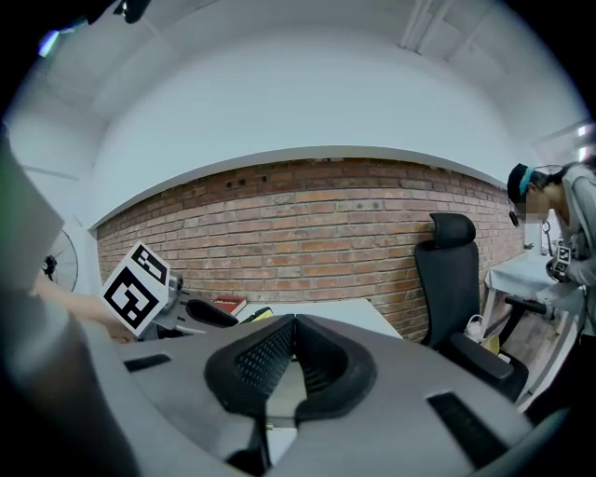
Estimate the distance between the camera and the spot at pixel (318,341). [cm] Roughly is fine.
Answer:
8 centimeters or so.
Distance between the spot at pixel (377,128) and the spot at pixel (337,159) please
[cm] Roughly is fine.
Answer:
About 23 centimeters apart.
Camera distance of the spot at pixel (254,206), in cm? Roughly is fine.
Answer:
Somewhere near 64 centimeters.
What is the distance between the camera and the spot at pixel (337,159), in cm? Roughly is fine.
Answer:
Looks like 60 centimeters.
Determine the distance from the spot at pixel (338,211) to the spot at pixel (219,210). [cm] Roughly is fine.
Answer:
It comes to 58 centimeters.
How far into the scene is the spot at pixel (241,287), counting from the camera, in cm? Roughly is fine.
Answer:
Somewhere near 65 centimeters.
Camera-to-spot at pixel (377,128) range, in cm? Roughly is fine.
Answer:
I'd say 46 centimeters.
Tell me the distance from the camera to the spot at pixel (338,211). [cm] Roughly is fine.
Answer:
Around 61 centimeters.
